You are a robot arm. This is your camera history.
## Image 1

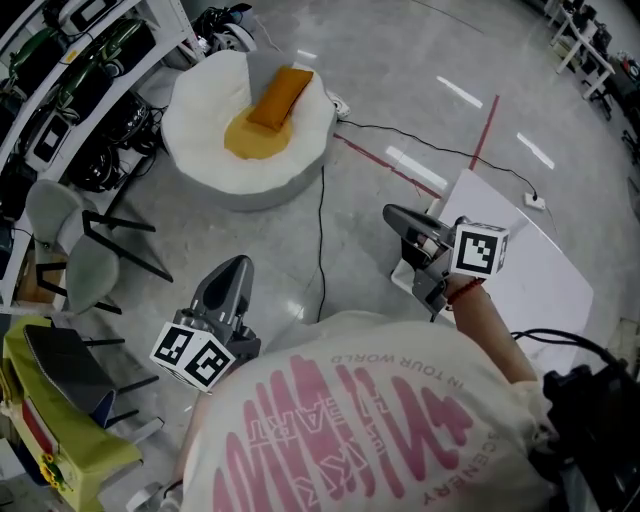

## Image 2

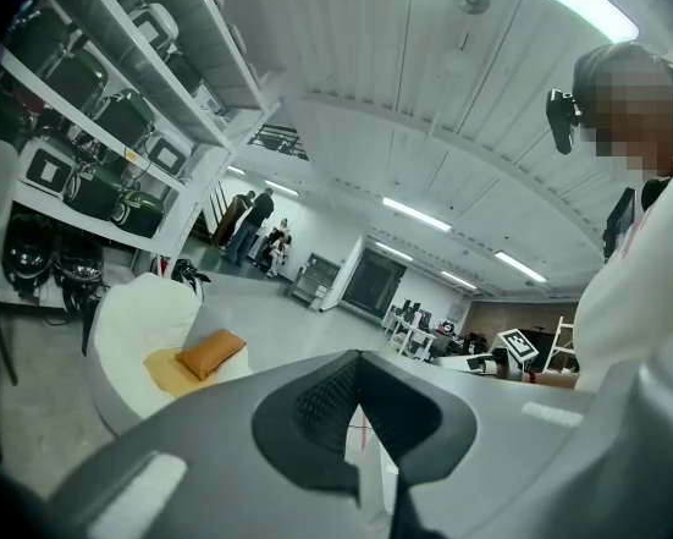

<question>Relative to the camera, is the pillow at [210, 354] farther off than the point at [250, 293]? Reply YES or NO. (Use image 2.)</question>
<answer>NO</answer>
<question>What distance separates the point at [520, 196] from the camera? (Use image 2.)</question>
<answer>5.0 feet</answer>
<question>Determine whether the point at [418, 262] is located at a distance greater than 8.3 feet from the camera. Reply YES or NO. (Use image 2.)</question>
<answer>YES</answer>
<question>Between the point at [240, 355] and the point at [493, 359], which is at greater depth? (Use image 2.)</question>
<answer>The point at [240, 355]</answer>
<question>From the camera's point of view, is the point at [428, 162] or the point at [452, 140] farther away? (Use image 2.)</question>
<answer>The point at [428, 162]</answer>
